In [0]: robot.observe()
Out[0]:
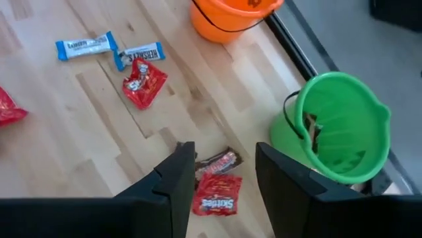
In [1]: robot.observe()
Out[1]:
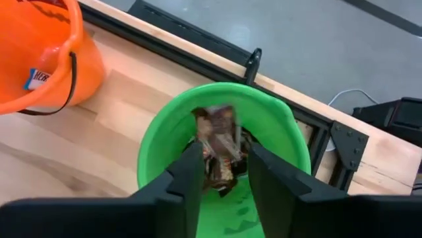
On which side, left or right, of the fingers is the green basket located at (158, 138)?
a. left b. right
a
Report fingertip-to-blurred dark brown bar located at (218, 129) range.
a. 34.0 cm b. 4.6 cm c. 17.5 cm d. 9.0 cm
c
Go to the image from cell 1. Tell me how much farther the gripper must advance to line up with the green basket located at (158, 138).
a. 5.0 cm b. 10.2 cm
b
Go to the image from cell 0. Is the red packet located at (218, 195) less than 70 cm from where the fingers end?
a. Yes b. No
a
